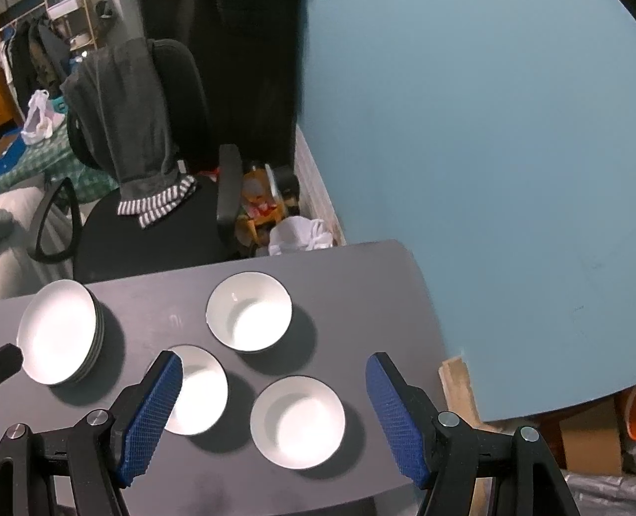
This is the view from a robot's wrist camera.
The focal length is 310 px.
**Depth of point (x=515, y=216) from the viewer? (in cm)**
about 27.2 cm

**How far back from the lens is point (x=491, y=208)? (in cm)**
about 30.6 cm

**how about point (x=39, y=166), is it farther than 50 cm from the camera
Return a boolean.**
true

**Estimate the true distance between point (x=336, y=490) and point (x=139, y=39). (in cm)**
about 102.5 cm

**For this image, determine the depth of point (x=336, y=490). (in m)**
about 0.310 m

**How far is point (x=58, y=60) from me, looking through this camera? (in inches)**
about 41.5 in

